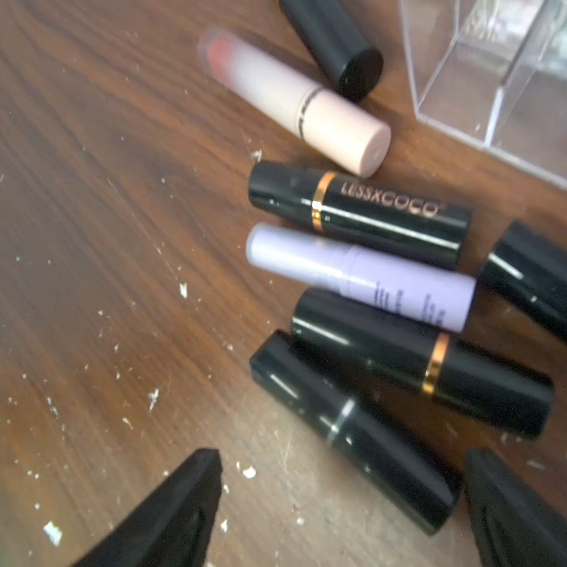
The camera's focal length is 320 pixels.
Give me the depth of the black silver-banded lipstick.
10.2 cm.
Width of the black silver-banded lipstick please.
1.8 cm.
